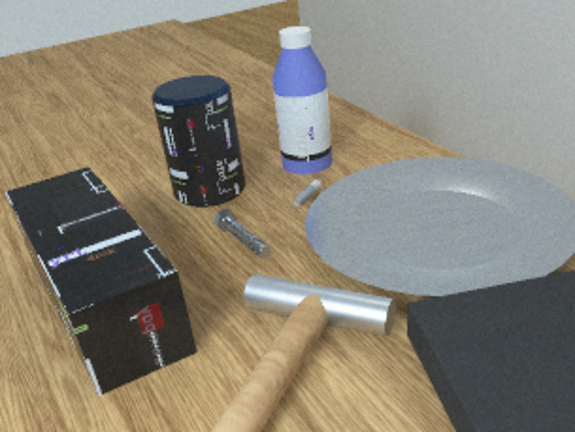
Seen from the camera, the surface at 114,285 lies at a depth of 42.1 centimeters.
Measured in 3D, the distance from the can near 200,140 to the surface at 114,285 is 22.8 centimeters.
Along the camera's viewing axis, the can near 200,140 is 61.6 centimeters out.
